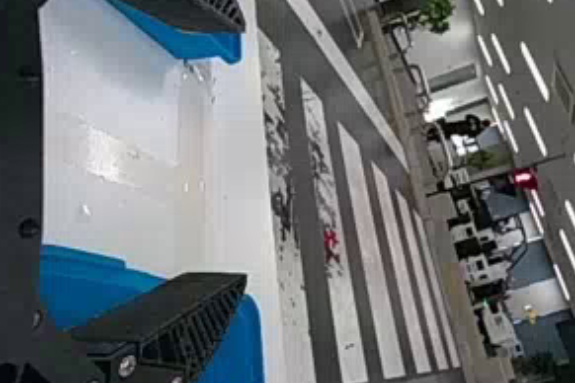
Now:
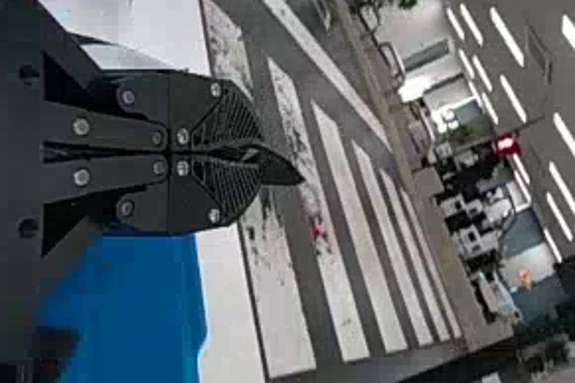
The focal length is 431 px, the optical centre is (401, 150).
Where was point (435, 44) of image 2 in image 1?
[462, 67]
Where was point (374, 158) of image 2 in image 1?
[391, 179]
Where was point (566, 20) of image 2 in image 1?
out of view
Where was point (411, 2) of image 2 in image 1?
[443, 28]
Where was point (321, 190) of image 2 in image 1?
[338, 211]
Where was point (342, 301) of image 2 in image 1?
[347, 322]
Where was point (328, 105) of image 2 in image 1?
[353, 125]
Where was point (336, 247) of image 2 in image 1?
[347, 270]
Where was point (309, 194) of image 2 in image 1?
[326, 215]
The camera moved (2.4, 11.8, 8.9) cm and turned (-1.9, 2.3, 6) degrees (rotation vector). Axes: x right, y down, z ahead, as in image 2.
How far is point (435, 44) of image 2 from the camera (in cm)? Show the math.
Match in image 1: (462, 67)
Lens distortion: small
Without the rotation = (462, 67) rotated by (1.9, -2.3, -6) degrees = (435, 47)
Shift in y = 47 - 44 = 3 px, too small to triangulate
Depth ≈ 935.0 cm
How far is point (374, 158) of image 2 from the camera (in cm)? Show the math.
Match in image 1: (391, 179)
Lens distortion: small
Without the rotation = (391, 179) rotated by (1.9, -2.3, -6) degrees = (376, 167)
Shift in y = 167 - 158 = 9 px, too small to triangulate
Depth ≈ 565.4 cm
